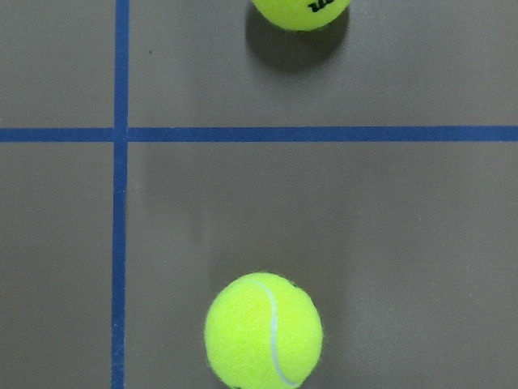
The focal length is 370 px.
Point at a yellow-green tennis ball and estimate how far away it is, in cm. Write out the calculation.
Position in the image: (263, 327)
Opposite edges: (205, 331), (321, 331)
Apparent span = 321 - 205 = 116 px
Actual span ≈ 6.6 cm
Depth = focal length × actual span / apparent span = 370 × 6.6 / 116 = 21.1 cm
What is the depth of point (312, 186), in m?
0.254
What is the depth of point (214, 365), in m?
0.207
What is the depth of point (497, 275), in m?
0.246
